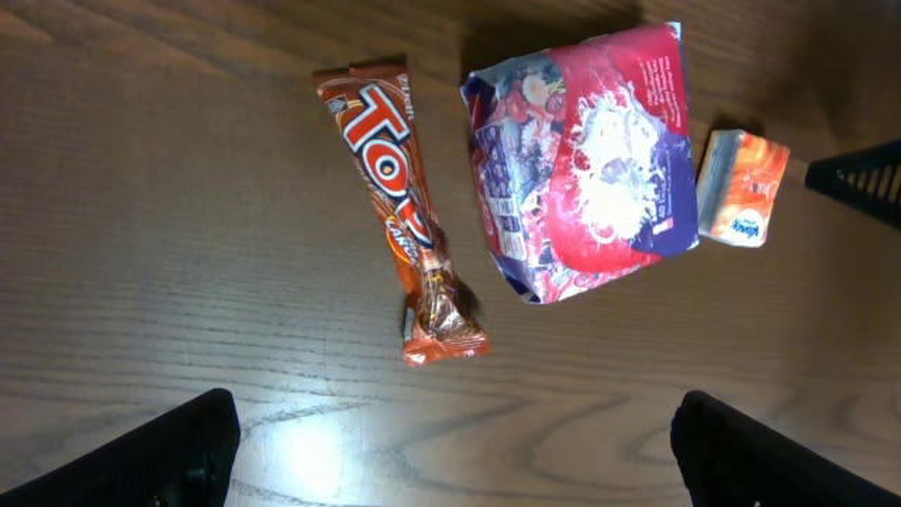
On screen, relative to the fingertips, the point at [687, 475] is lower.
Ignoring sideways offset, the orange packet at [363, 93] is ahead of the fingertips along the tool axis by 6.9 inches.
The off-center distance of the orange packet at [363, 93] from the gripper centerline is 1.8 inches left.
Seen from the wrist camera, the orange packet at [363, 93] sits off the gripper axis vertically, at 1.7 inches up.
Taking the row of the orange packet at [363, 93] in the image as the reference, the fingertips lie below it.
